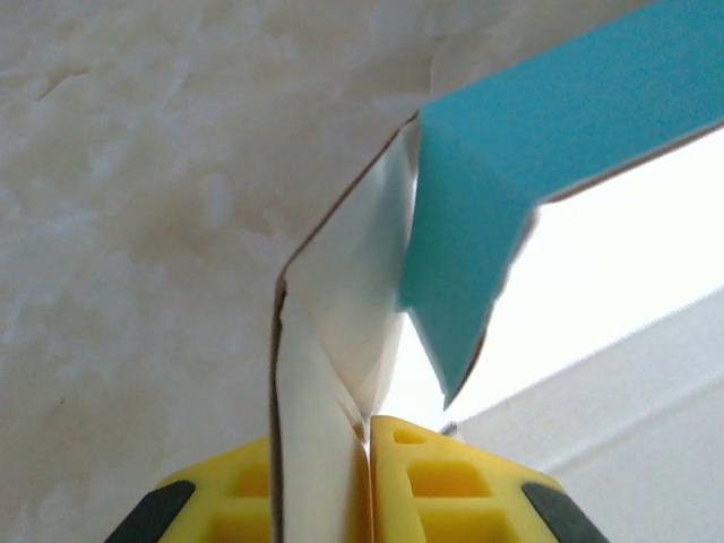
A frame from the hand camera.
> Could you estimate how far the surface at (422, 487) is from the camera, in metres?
It's roughly 0.07 m from the lens.
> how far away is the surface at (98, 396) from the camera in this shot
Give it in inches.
The surface at (98, 396) sits about 7 in away.
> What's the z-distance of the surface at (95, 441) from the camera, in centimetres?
Roughly 17 cm from the viewpoint.
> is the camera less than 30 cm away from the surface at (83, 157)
yes
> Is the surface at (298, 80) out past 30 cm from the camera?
no
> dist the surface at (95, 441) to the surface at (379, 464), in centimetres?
14 cm or so.
